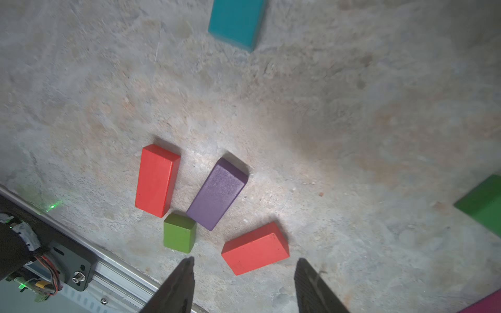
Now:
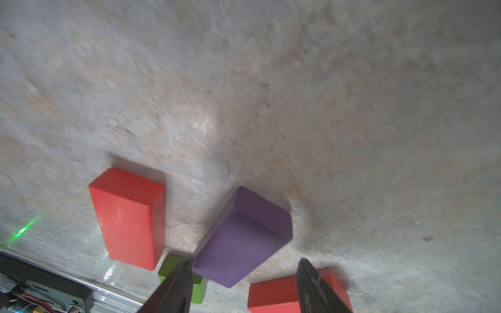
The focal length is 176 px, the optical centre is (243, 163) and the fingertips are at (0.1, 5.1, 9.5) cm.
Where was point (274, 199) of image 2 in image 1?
[240, 167]
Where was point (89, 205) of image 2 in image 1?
[128, 171]
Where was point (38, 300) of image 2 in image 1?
[51, 265]
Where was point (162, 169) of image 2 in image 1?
[181, 146]
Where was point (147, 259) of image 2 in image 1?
[160, 206]
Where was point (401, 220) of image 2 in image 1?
[305, 181]
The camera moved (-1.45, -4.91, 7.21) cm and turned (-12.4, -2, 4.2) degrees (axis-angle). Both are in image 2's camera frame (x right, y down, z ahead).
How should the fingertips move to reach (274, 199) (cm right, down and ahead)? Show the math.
Match in image 1: (240, 167)
Lens distortion: small
Without the rotation = (240, 167) rotated by (12.4, 2, -4.2) degrees = (245, 128)
Shift in y = 128 − 199 = -71 px
Pixels from centre = 128 − 163 = -35 px
Depth = (focal length × move down − pixels from centre × move ahead) / shift = (176 × (-4.91) − (-35) × 7.21) / (-71) = (-864.16 − (-252.35)) / (-71) = -611.81 / (-71) = 8.6 cm
Right of the camera ≈ 1.5 cm
Down from the camera ≈ 1.6 cm
Offset = (right, down, depth) − fingertips = (1.5, 1.6, 8.6) − (0.1, 5.1, 9.5) = (1.4, -3.5, -0.9) cm
Between the fingers? no
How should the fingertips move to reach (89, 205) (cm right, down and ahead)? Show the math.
Match in image 1: (128, 171)
Lens distortion: small
Without the rotation = (128, 171) rotated by (12.4, 2, -4.2) degrees = (135, 141)
Shift in y = 141 − 205 = -64 px
Pixels from centre = 141 − 163 = -22 px
Depth = (focal length × move down − pixels from centre × move ahead) / shift = (176 × (-4.91) − (-22) × 7.21) / (-64) = (-864.16 − (-158.62)) / (-64) = -705.54 / (-64) = 11.0 cm
Right of the camera ≈ -9.6 cm
Down from the camera ≈ 2.4 cm
Offset = (right, down, depth) − fingertips = (-9.6, 2.4, 11.0) − (0.1, 5.1, 9.5) = (-9.7, -2.7, 1.5) cm
Between the fingers? no
